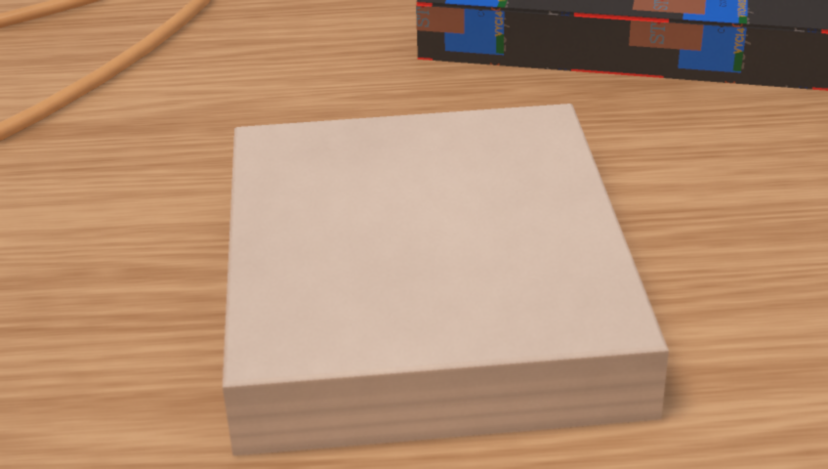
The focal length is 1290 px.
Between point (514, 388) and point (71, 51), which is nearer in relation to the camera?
point (514, 388)

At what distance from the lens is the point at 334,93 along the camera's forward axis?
0.420 metres

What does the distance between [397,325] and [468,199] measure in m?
0.053

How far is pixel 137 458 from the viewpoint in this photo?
11.24 inches

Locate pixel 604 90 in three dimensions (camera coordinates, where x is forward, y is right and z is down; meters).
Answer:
(0.416, 0.062, -0.047)

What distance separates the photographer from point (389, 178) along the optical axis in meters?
0.336

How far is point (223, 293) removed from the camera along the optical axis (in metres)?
0.334

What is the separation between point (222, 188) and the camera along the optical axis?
0.375 meters

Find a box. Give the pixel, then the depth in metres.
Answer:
(430, 283), 0.299 metres

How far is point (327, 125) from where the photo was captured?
1.180 feet

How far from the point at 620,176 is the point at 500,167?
51 millimetres

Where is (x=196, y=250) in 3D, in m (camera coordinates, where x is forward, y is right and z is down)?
(0.350, -0.059, 0.004)

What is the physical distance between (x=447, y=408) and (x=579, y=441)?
31mm

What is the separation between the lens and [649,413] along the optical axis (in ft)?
0.946

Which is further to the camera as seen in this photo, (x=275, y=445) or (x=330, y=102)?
(x=330, y=102)

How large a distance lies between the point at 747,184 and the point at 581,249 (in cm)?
8.4

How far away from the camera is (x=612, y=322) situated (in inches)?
11.23
